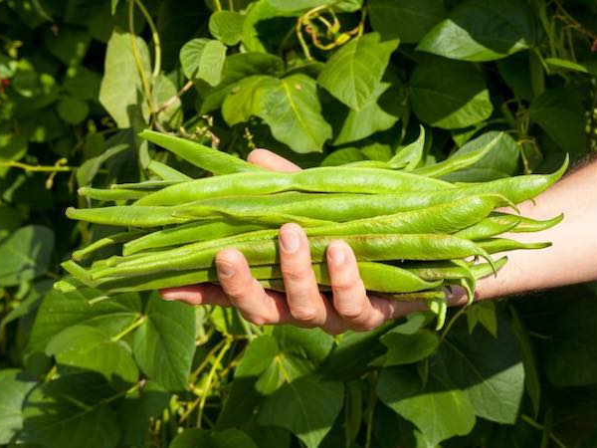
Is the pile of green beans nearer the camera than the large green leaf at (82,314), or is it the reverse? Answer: Looking at the pile of green beans and the large green leaf at (82,314), the camera sits closer to the pile of green beans.
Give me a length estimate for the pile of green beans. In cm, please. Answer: The span of the pile of green beans along its longest direction is 27.9 cm.
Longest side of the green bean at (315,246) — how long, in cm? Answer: The actual length of the green bean at (315,246) is close to 22.0 cm.
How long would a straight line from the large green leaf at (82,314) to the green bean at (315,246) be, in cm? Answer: The segment joining the large green leaf at (82,314) and the green bean at (315,246) has a length of 27.9 cm.
